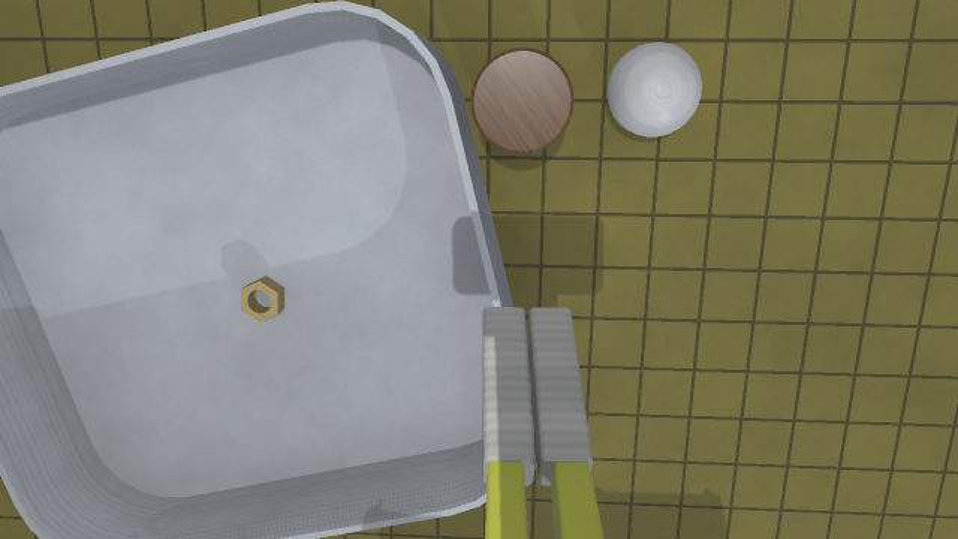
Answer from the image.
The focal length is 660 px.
Query: hand lined up w/ the ball @ 654,89 to within 0.05m?
[A] No
[B] Yes
Result: [A] No
Query: State the distance between the gripper fingertips and the nut @ 255,306.
[A] 0.249m
[B] 0.512m
Result: [A] 0.249m
Query: After going 0.4m forward, am I still short of the bin @ 214,211?
[A] Yes
[B] No
Result: [B] No
Query: Verify: TCP axis passes within 0.04m of the cylinder @ 521,101.
[A] No
[B] Yes
Result: [B] Yes
Query: Left/right offset of the bin @ 214,211 with respect to the end effector?
[A] 0.144m to the left
[B] 0.144m to the right
Result: [A] 0.144m to the left
Query: Determine if the end effector, advanced 0.08m along its pointing direction, would still be short of the ball @ 654,89.
[A] No
[B] Yes
Result: [B] Yes
